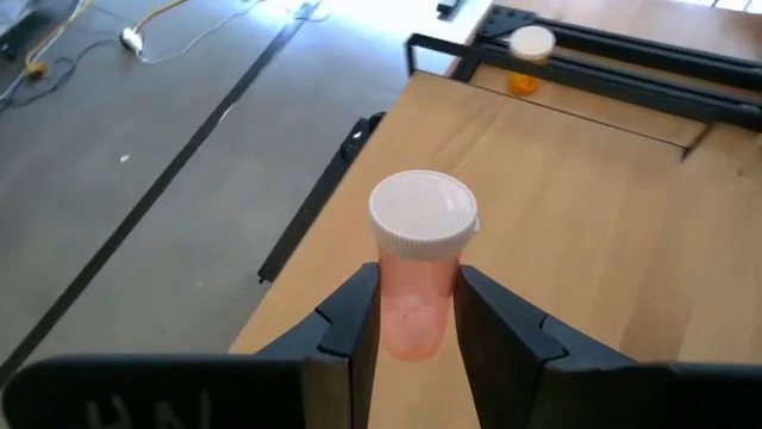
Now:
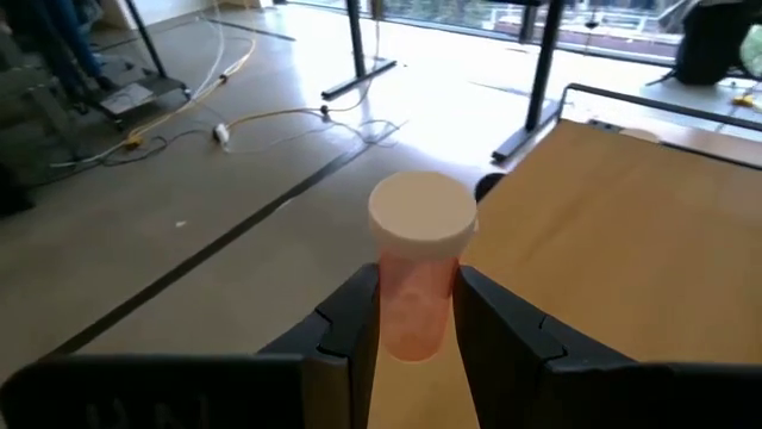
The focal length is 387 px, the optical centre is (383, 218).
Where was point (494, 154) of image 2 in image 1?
[440, 7]
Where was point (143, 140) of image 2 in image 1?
[45, 65]
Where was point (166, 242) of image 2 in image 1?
[115, 181]
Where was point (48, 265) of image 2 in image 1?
[5, 230]
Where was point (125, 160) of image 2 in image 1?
[35, 95]
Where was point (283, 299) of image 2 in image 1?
[249, 216]
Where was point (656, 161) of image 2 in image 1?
[510, 126]
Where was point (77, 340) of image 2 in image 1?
[68, 295]
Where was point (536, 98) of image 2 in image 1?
out of view
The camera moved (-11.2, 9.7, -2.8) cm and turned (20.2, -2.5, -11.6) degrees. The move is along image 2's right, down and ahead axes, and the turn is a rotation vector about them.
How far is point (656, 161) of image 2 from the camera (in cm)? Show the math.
In image 1: (510, 126)
Lens distortion: small
With the camera's turn undone = (510, 126) rotated by (-20.2, 2.5, 11.6) degrees = (530, 292)
Parallax in y = 292 - 161 = 131 px
Pixels from centre = 292 - 218 = 74 px
Depth = (focal length * move down - pixels from centre * move ahead) / parallax = (387 * 9.7 - 74 * (-2.8)) / 131 = (3753.9 - (-207.2)) / 131 = 3961.1 / 131 = 30.2 cm
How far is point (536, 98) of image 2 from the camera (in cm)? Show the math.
In image 1: out of view, so can't triangulate
Depth by eye ≈ 210.5 cm
